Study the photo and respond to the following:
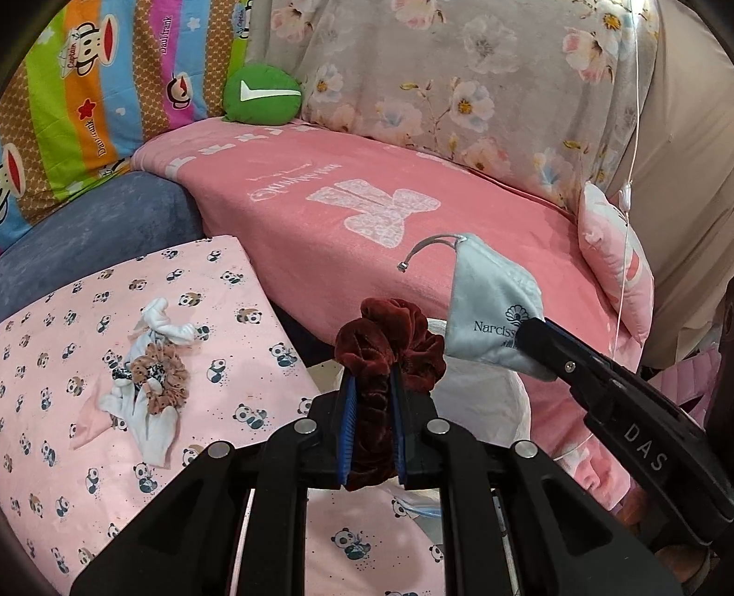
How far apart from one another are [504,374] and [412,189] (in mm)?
481

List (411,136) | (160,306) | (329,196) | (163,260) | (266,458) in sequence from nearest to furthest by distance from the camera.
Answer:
(266,458) → (160,306) → (163,260) → (329,196) → (411,136)

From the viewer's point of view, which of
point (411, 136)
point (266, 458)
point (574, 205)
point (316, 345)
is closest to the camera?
point (266, 458)

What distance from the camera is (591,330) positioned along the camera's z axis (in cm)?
41.3

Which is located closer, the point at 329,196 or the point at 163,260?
the point at 163,260

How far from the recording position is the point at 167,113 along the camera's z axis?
2.228 feet

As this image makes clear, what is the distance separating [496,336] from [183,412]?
12.01 inches

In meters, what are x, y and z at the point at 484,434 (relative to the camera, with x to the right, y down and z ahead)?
(0.175, 0.206, 0.371)

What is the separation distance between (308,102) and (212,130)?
0.418 meters

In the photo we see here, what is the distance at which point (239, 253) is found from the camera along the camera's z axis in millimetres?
449

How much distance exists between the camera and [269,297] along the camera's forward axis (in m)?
0.619

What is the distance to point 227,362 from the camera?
30.4cm

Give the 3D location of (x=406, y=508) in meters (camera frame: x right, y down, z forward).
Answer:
(0.039, 0.216, 0.233)

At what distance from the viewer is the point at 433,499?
8.62 inches

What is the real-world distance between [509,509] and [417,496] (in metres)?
0.219

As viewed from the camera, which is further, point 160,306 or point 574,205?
point 574,205

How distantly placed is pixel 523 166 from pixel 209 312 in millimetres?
950

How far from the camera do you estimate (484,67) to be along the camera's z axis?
24.10 inches

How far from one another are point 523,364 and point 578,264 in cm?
63.2

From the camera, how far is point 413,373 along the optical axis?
0.407ft

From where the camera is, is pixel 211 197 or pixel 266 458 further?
pixel 211 197

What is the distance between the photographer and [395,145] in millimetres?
968

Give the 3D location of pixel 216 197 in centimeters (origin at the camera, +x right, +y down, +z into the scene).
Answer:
(-33.9, -22.5, 55.1)
